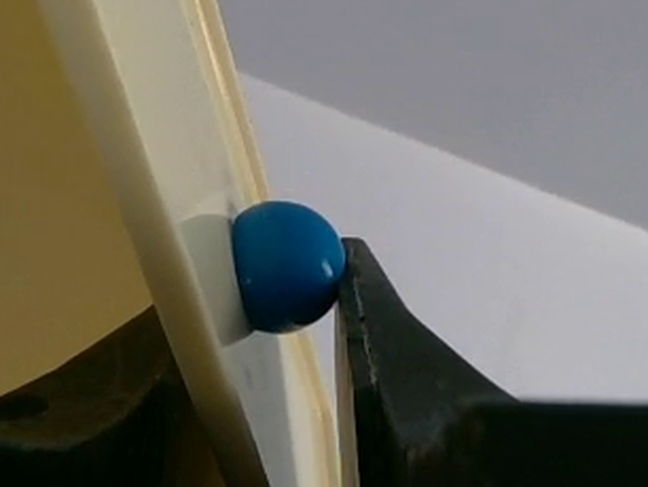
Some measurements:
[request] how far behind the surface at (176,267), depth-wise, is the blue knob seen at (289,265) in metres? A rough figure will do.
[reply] Approximately 0.04 m.
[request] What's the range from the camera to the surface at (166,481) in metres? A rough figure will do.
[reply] Approximately 0.09 m.
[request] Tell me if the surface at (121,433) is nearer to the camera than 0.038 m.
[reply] No.
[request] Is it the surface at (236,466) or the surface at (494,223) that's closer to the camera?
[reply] The surface at (236,466).
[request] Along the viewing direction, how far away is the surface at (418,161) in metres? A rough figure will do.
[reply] Approximately 0.80 m.
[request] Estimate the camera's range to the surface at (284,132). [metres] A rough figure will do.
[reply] Approximately 0.75 m.
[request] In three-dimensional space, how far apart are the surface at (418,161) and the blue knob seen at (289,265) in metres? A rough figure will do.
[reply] Approximately 0.68 m.
